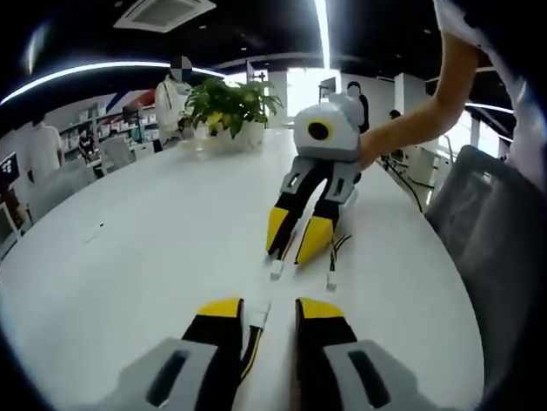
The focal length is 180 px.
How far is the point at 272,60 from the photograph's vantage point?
424.9 cm

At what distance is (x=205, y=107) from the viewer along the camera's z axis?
579 millimetres

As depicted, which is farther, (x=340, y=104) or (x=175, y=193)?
(x=175, y=193)

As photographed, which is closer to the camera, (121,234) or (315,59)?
(121,234)

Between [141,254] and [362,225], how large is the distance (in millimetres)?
307

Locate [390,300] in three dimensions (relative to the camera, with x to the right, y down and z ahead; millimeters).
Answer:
(111, 88, 128)

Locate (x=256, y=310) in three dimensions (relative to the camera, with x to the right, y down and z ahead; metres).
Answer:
(-0.014, 0.086, 0.133)

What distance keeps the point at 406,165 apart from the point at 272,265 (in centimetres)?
399.7

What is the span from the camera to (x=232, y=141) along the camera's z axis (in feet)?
2.152

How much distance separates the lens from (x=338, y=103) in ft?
0.607

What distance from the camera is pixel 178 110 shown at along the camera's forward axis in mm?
1183

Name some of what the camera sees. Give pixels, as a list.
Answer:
- dark striped cable [253, 339]

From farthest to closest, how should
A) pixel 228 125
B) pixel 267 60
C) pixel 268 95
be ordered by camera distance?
pixel 267 60 → pixel 268 95 → pixel 228 125

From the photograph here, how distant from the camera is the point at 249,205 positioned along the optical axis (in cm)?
30.1

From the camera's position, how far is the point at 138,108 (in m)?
2.964

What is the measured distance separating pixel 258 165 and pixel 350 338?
1.636 ft

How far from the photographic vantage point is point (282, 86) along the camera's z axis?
457.0 cm

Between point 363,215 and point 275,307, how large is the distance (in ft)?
0.677
